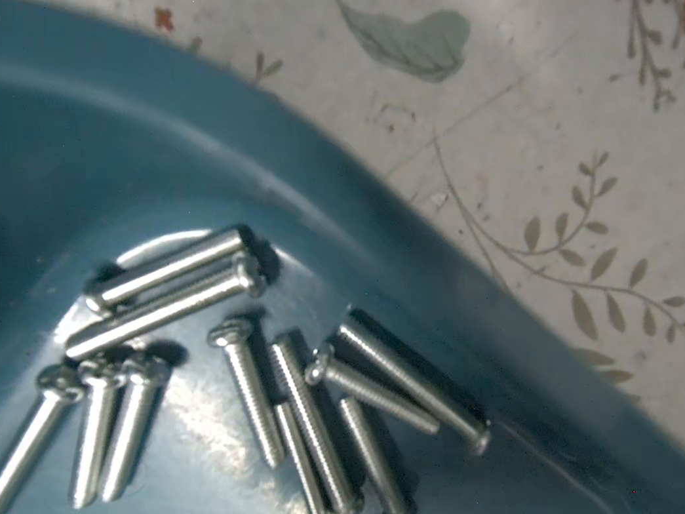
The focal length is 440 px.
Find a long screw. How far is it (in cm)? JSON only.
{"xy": [476, 433], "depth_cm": 10.8}
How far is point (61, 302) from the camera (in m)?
0.092
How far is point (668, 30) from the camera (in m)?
0.098
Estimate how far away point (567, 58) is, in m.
0.097
